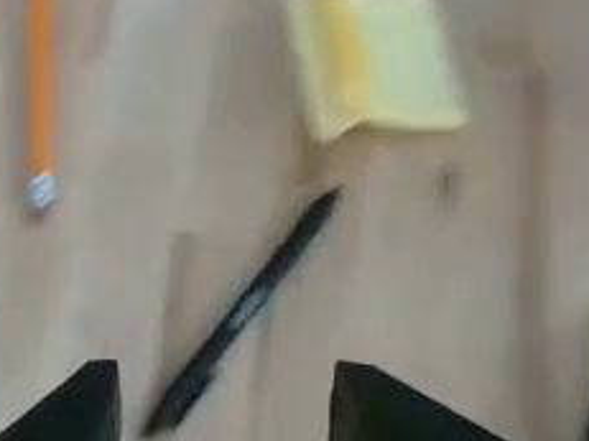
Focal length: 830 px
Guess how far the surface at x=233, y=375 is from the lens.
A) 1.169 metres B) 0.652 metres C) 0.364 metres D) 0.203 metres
C)
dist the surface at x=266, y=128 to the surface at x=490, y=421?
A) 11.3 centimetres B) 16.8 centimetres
B)
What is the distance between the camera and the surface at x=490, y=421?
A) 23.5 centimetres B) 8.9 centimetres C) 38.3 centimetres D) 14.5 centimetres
C)
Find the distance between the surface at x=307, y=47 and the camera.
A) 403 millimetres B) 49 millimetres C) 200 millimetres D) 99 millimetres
A)
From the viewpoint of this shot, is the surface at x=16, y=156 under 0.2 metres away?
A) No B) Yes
A)
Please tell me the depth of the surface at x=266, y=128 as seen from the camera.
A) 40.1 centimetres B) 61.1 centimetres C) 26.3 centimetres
A)
